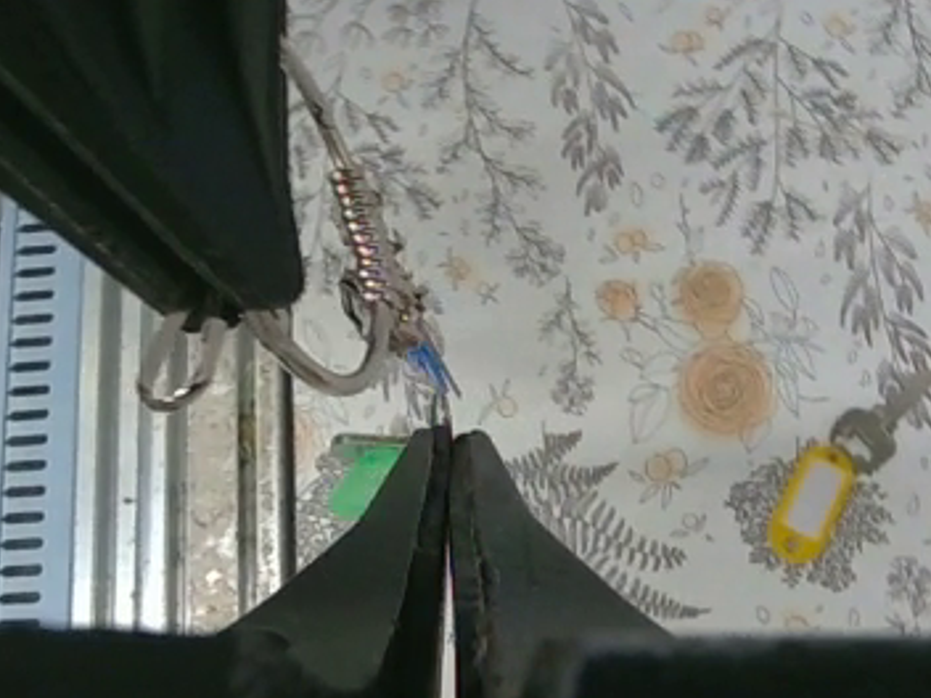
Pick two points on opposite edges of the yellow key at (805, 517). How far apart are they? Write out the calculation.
Real size ≈ 4.9 cm
Edge pixels: (785, 561), (837, 451)
Size in the image = √((837 − 785)² + (561 − 451)²) = 122 px
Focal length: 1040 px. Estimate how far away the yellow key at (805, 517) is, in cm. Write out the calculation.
Distance = focal length × real size / size in the image = 1040 × 4.9 / 122 = 41.8 cm
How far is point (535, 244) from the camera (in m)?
0.45
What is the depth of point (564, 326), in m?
0.44
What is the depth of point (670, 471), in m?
0.42
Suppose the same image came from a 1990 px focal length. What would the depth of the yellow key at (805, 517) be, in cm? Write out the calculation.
Distance = focal length × real size / size in the image = 1990 × 4.9 / 122 = 79.9 cm
